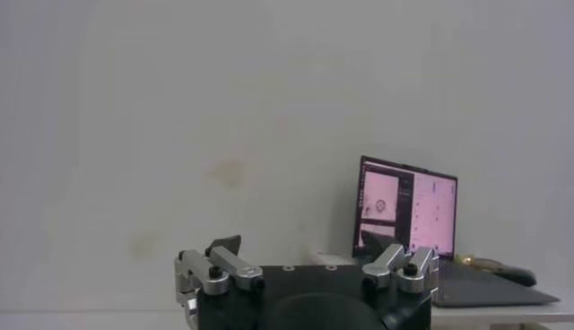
(1) As seen in the photo, which lies farther from the camera: point 394,176 or point 126,199?
Solution: point 394,176
(2) As seen in the photo, which lies farther from the camera: point 187,204 or point 343,204?
Solution: point 343,204
(3) As seen in the photo, which lies farther from the camera: point 447,221 or point 205,241?
Solution: point 447,221
(4) Find the depth of point 396,125. [meters]
Solution: 0.839m
(5) how far is point 447,221 from point 396,125 in real life
[meters]
Solution: 0.306m
(6) How far does point 205,241 sit from point 394,176, in meters?
Solution: 0.498m
